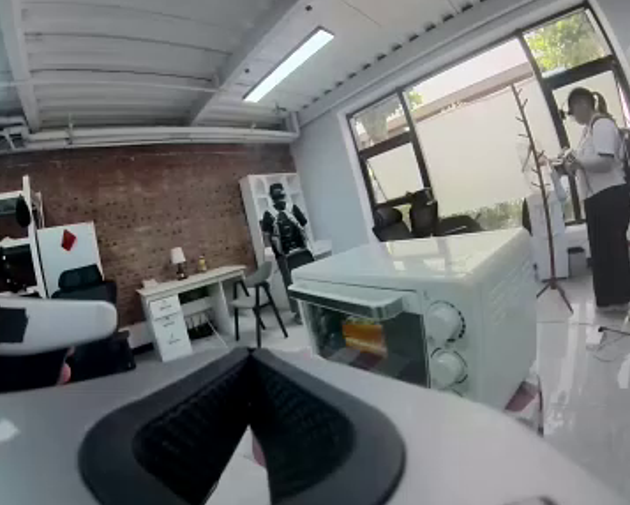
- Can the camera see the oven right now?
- Yes
